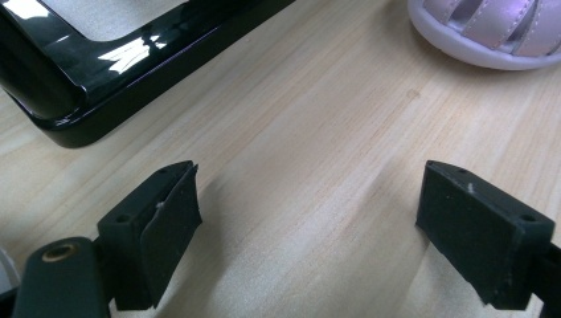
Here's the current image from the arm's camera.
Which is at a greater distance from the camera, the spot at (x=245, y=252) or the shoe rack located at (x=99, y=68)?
The shoe rack located at (x=99, y=68) lies farther out.
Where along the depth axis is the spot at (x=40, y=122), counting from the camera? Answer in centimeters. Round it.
Close to 11 centimeters.
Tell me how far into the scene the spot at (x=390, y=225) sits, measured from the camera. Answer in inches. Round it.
Roughly 4 inches from the viewpoint.
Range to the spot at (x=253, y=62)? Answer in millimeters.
I'd estimate 139 millimeters.
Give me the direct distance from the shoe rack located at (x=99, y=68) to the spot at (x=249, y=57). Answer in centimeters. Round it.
Somewhere around 7 centimeters.
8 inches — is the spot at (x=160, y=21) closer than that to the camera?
Yes.
